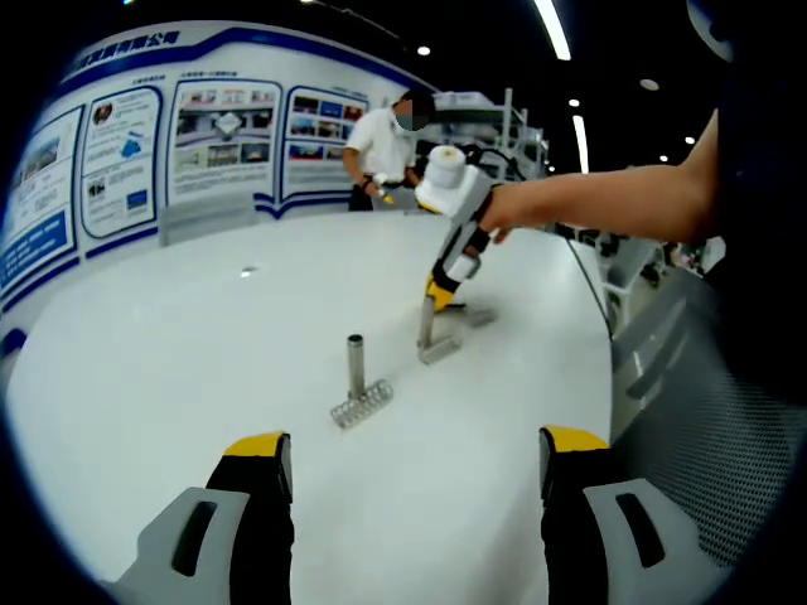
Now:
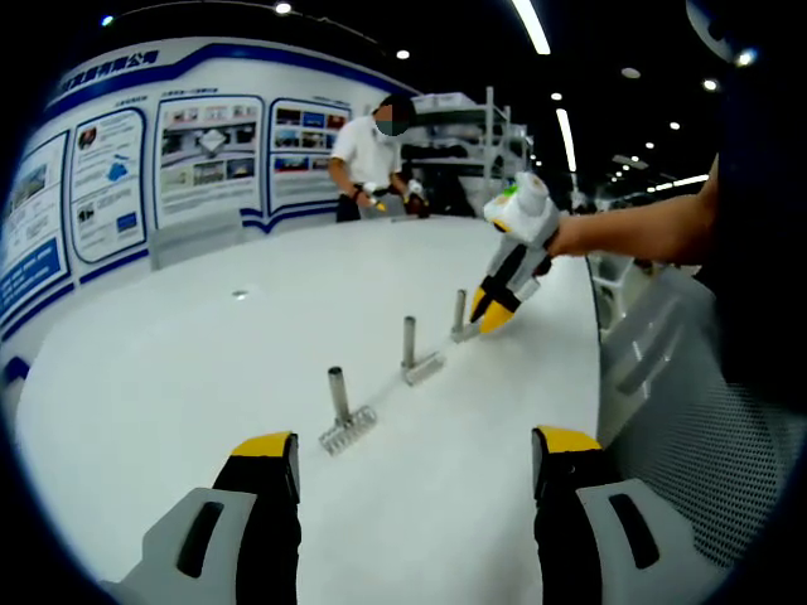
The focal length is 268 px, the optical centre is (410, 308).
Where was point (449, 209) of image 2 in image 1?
hidden
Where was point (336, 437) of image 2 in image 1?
[348, 412]
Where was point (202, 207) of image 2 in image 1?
[214, 189]
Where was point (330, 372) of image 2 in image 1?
[350, 339]
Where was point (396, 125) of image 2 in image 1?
[416, 119]
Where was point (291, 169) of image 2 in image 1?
[306, 157]
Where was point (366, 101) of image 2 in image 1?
[384, 94]
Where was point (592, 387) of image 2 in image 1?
[604, 380]
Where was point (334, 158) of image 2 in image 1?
[349, 148]
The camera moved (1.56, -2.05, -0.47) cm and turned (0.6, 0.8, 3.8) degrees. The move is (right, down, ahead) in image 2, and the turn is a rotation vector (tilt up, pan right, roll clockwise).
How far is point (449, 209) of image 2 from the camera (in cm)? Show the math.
Same point in image 1: hidden, so can't triangulate
Depth ≈ 232.6 cm
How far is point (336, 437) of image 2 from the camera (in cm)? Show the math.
Same point in image 1: (348, 412)
Lens distortion: too large to triangulate
Depth ≈ 19.2 cm
